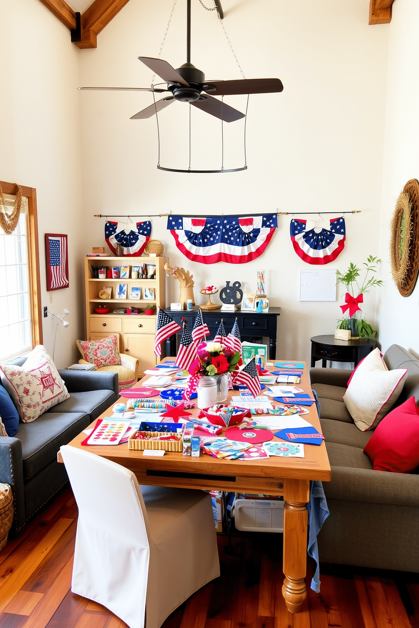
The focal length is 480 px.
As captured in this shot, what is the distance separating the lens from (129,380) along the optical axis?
15.9ft

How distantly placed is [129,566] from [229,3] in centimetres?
529

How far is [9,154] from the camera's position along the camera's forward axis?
3.94 m

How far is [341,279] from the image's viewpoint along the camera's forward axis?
16.5 feet

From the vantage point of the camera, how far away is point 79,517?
2.16 m

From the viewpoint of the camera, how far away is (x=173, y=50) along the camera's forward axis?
519 cm

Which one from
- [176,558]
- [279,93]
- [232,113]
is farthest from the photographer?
[279,93]

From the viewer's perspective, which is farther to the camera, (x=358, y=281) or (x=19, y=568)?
(x=358, y=281)

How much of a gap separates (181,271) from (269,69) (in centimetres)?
230

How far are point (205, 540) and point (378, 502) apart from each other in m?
0.82

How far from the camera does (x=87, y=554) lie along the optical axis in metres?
2.15

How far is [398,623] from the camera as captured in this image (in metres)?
2.09

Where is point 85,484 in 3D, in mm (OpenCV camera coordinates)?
(-499, 687, 1950)

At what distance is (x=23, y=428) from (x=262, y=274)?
9.70ft

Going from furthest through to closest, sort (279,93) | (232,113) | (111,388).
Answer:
(279,93) > (111,388) > (232,113)

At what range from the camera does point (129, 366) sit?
16.6 ft

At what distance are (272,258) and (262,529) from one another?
328 cm

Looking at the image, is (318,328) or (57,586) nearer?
(57,586)

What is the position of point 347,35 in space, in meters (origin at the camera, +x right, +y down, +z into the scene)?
(1.40, -2.83, 4.91)

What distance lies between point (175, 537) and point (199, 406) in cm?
74

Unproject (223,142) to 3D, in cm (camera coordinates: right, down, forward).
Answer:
(15, -185, 521)

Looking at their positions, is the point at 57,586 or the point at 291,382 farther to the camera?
the point at 291,382

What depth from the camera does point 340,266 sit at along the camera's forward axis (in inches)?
204
